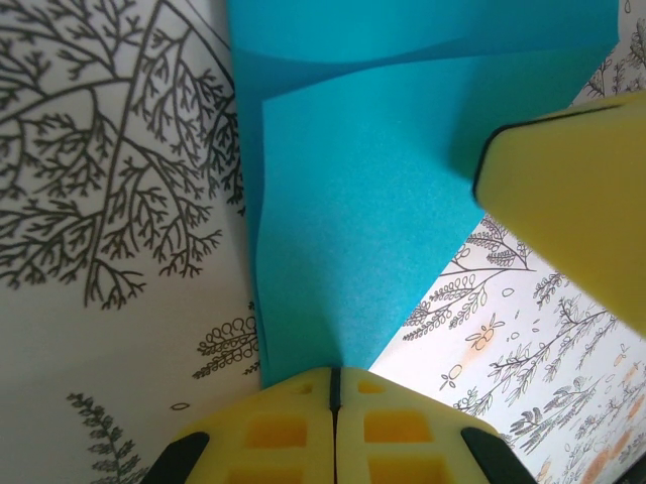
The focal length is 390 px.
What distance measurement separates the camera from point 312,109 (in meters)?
0.07

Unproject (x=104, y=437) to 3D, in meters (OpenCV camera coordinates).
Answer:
(-0.039, 0.034, 0.068)

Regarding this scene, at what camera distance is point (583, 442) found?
9.54 inches

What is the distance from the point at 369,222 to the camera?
0.270 feet

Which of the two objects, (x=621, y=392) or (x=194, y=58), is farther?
(x=621, y=392)

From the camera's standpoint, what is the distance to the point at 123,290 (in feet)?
0.20

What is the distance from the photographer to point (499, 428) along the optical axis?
16.2 centimetres

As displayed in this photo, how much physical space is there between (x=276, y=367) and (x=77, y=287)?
0.04m

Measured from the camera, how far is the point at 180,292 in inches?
2.61

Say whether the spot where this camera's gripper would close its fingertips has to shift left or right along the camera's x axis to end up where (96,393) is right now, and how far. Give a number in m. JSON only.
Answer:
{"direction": "left", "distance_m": 0.040}

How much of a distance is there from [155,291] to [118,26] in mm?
39

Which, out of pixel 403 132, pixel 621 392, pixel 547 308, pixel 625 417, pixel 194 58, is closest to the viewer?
pixel 194 58

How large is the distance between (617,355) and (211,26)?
10.16 inches

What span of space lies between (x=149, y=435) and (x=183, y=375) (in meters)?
0.01

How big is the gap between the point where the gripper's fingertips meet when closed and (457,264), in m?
0.05

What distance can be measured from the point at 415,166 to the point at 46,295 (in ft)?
0.23

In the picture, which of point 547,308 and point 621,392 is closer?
point 547,308

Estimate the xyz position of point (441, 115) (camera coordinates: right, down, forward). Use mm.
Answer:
(24, -27, 82)

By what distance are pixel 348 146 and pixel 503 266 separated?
73 mm

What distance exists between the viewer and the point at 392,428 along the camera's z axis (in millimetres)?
71

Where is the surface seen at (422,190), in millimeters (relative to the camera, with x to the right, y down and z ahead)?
(21, -12, 87)

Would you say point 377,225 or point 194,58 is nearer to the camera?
point 194,58

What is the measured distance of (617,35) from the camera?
10.7cm

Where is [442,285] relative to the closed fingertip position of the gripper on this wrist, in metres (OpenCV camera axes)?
(0.029, -0.023, 0.012)

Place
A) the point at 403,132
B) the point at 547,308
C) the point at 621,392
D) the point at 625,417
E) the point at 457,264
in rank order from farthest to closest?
the point at 625,417
the point at 621,392
the point at 547,308
the point at 457,264
the point at 403,132

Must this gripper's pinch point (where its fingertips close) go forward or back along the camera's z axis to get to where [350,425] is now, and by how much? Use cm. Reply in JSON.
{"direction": "back", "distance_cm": 2.9}

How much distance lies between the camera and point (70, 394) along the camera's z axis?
6.2 centimetres
